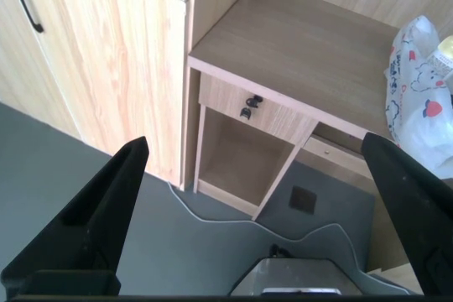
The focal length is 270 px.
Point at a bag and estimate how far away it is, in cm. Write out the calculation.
Location: (428, 134)
Endpoints: (387, 116), (448, 91)
Size in pixels = √((448 − 387)² + (116 − 91)²) = 66 px
Actual size ≈ 11.8 cm
Depth = focal length × actual size / size in pixels = 270 × 11.8 / 66 = 48.3 cm
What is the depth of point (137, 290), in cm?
95.4
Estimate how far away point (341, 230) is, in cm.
118.6
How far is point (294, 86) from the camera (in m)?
0.587
